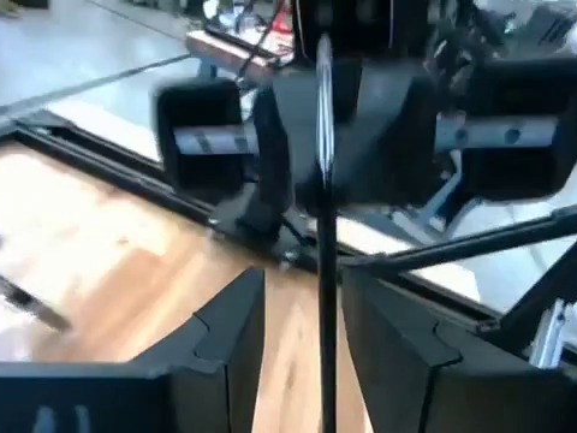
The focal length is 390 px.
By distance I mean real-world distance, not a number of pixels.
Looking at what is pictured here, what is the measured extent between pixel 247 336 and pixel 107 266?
0.388m

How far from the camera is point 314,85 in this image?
160 millimetres

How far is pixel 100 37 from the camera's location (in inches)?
134.03

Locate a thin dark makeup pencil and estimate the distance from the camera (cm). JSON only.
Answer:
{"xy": [326, 241], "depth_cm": 11.4}

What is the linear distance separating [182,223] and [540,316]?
0.464m

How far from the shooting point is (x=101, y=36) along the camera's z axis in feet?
11.291

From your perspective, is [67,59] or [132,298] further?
[67,59]

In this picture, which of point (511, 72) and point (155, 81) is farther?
point (155, 81)

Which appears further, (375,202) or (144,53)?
(144,53)

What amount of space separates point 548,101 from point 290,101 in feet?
0.347

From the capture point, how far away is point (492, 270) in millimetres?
2140

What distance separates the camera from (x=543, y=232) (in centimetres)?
43.4

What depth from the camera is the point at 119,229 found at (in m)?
0.461

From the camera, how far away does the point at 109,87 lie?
8.943ft

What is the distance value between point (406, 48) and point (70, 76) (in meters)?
3.040

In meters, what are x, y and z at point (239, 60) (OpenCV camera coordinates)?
(-0.175, -0.554, 1.384)

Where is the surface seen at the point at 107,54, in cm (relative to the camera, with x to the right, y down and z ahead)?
(-148.9, -132.8, 314.1)

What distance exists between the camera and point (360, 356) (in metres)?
0.091
